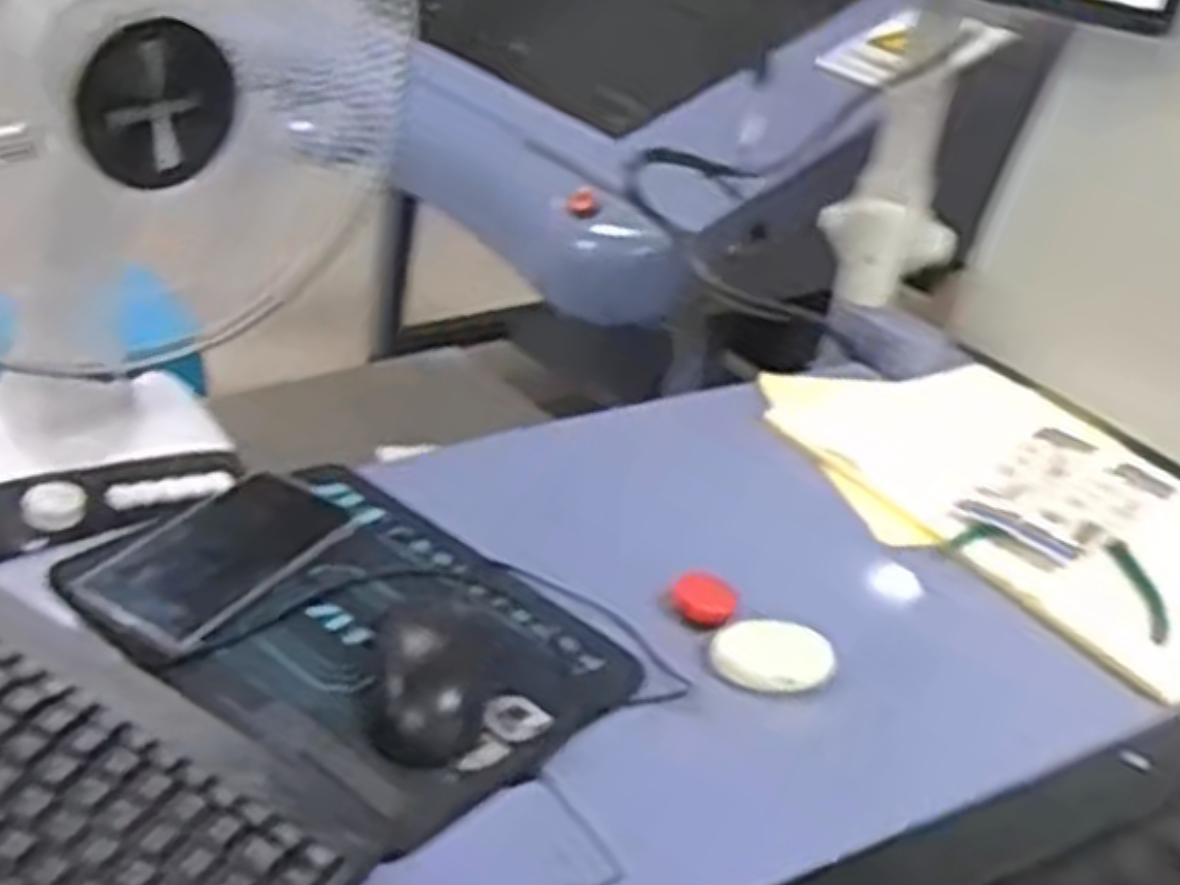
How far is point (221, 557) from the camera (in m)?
0.758
